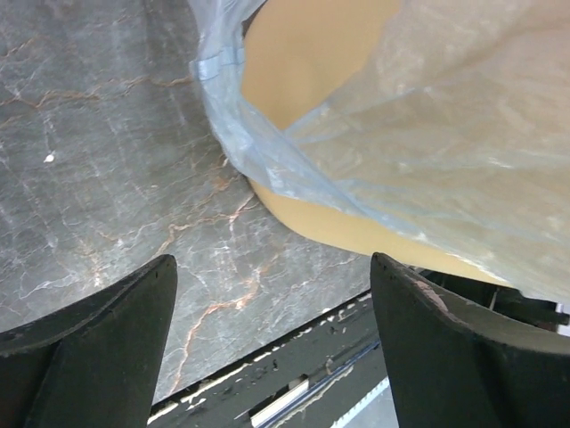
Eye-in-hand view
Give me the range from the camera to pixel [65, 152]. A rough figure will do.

20 cm

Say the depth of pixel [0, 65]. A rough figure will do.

17 cm

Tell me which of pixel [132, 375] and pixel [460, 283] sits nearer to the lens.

pixel [132, 375]

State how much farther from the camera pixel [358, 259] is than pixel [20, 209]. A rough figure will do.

22 cm

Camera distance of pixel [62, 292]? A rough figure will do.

20 cm

